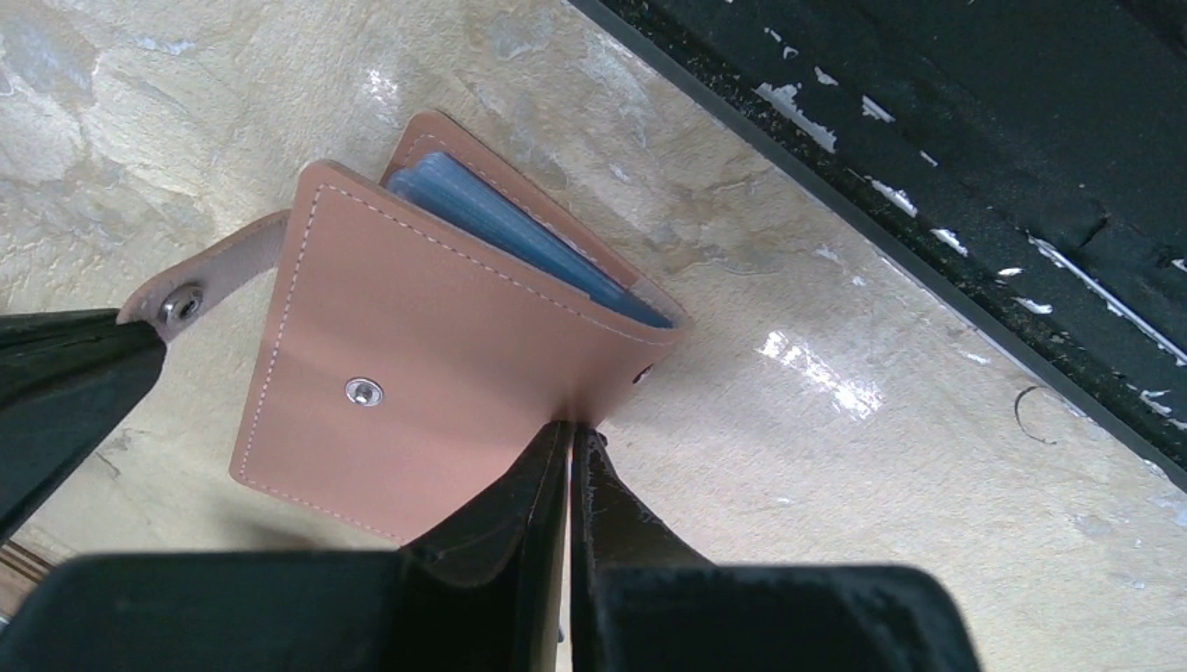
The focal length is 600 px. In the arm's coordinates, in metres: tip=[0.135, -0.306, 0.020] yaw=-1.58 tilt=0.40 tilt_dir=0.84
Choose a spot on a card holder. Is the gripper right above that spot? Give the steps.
Card holder: at (483, 350)
Going straight down, the gripper lands at: (587, 406)
Gap right in the image ~ -0.017 m
Gap up in the image ~ 0.027 m
Image right, in the arm's axes = (cos(yaw), sin(yaw)) = (cos(-1.58), sin(-1.58)) = (-0.009, -1.000)
Image up, in the arm's axes = (-sin(yaw), cos(yaw)) = (1.000, -0.009)
Move = gap right * image right + gap up * image up = -0.017 * (-0.009, -1.000) + 0.027 * (1.000, -0.009) = (0.027, 0.017) m
Goal = tip + move = (0.135, -0.306) + (0.027, 0.017) = (0.162, -0.289) m
Distance to move = sqrt(0.027**2 + 0.017**2) = 0.032 m
Lined up (within 0.02 m)? 0.032 >= 0.02, so no
